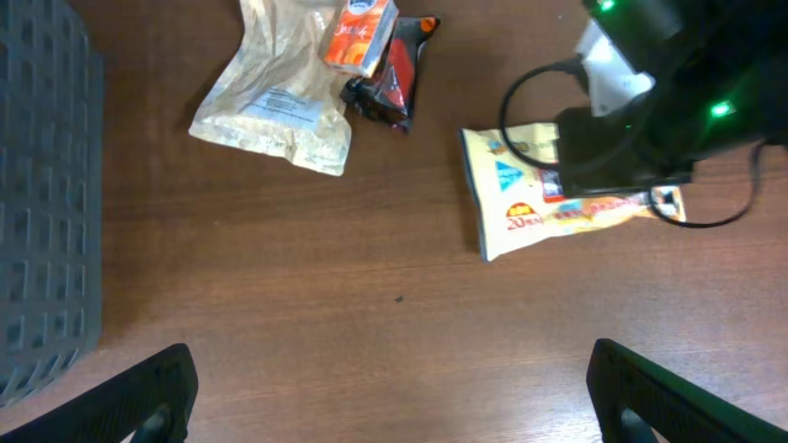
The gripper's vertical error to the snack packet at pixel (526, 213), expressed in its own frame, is 9.3 centimeters down.
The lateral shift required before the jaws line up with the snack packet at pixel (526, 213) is 12.8 centimeters right.
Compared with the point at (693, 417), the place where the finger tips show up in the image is higher.
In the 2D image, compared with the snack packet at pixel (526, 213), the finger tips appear lower.
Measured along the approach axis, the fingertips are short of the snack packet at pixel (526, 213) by 28.6 centimeters.
